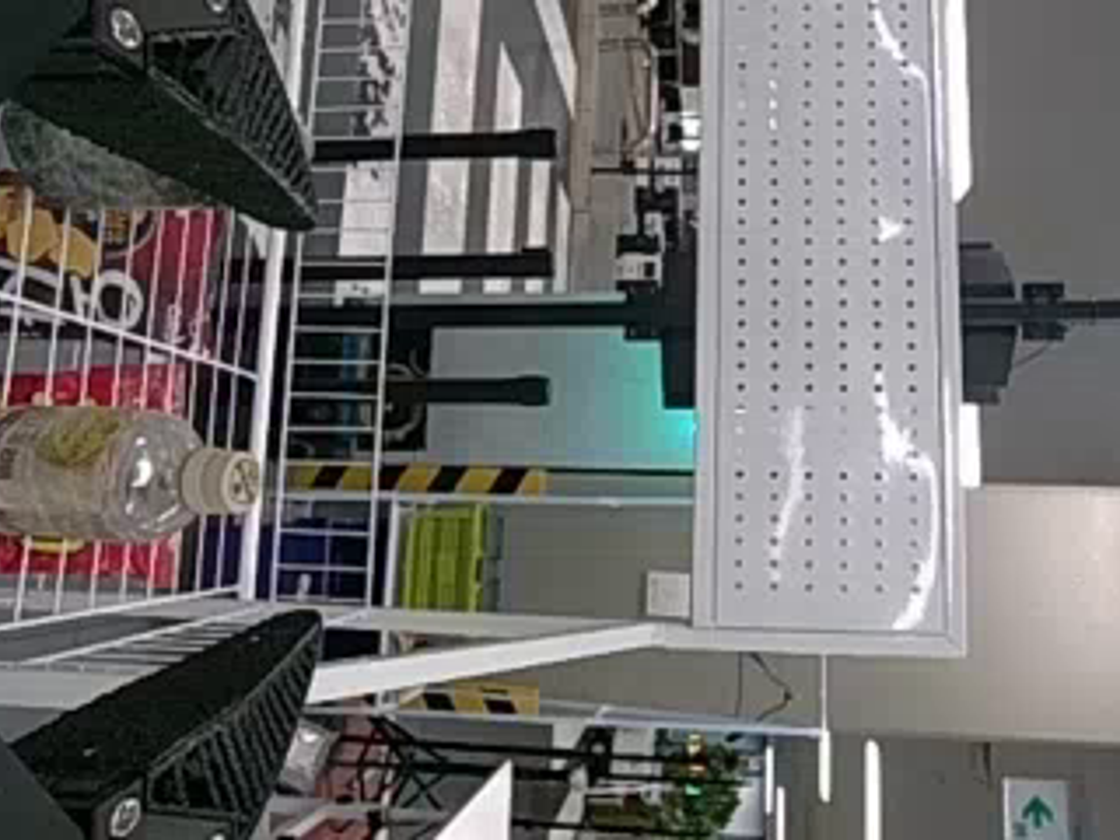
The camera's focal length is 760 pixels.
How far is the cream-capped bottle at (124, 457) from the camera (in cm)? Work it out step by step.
Physical size ~ 6.1 cm
Opposite edges: (124, 407), (124, 540)
Size in pixels = 540 - 407 = 133 px
Depth = focal length * physical size / size in pixels = 760 * 6.1 / 133 = 34.9 cm
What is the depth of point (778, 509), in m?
0.546
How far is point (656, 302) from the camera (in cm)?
150.2
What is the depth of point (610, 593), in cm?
214.2
